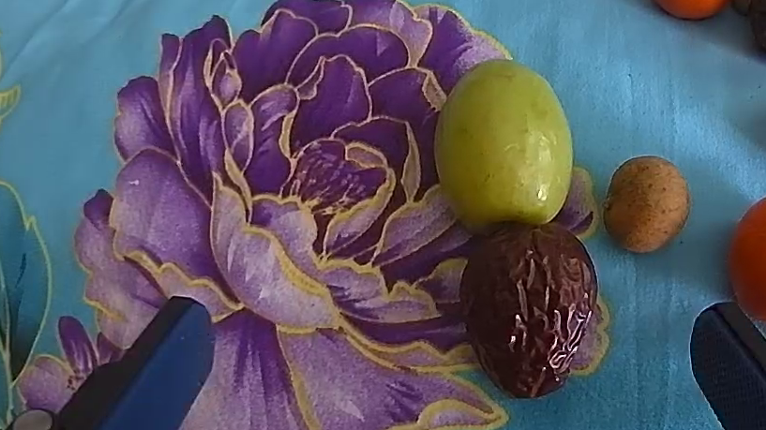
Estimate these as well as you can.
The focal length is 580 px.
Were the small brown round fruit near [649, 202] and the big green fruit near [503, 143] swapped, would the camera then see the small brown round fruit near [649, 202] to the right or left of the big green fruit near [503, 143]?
Left

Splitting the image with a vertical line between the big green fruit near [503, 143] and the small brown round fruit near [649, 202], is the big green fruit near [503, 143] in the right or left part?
Left

